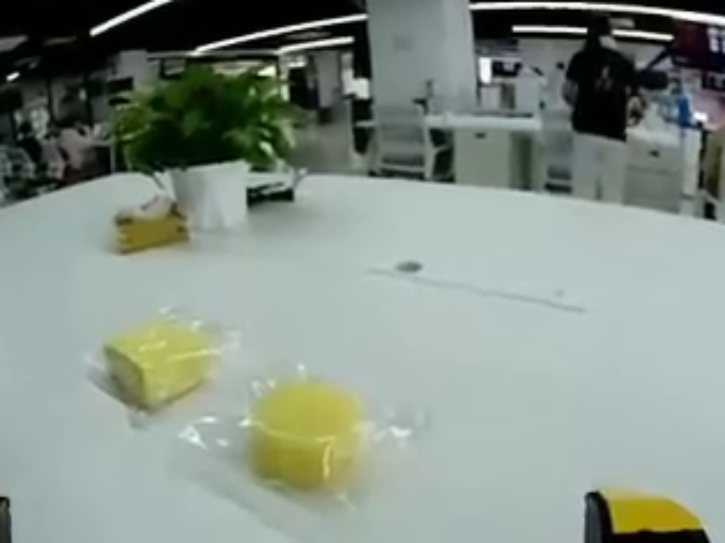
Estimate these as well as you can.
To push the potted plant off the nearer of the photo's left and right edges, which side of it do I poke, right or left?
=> right
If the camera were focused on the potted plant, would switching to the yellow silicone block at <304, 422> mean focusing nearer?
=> yes
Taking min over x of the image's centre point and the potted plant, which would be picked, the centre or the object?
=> the object
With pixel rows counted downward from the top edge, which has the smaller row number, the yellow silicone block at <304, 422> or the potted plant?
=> the potted plant
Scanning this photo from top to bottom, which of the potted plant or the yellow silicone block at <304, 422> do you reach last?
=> the yellow silicone block
